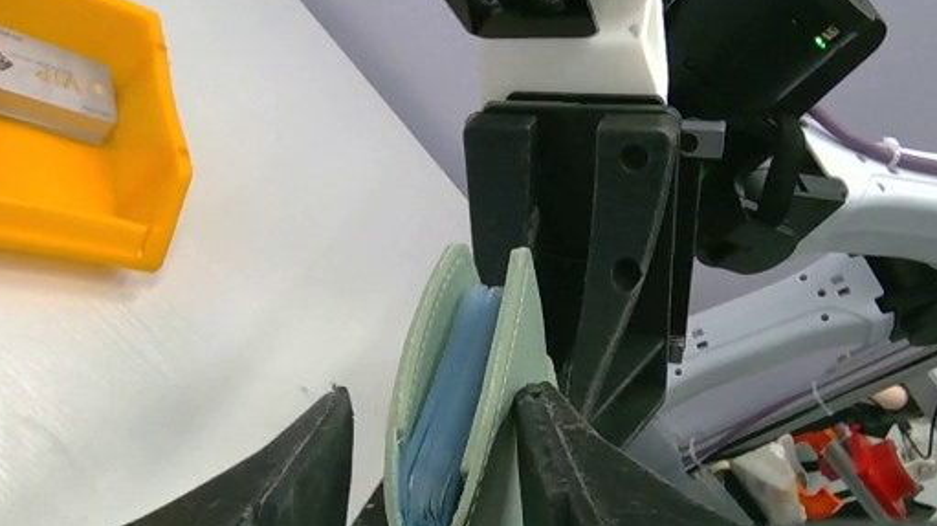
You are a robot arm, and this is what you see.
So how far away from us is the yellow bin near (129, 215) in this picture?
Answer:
46.2 centimeters
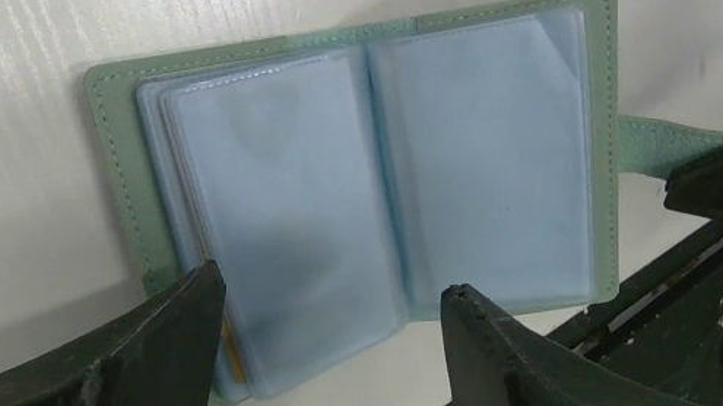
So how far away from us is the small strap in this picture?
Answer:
18.4 centimeters
